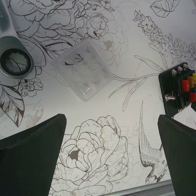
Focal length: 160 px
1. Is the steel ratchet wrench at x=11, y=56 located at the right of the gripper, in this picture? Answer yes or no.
no
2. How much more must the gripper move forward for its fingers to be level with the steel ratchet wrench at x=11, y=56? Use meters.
0.054
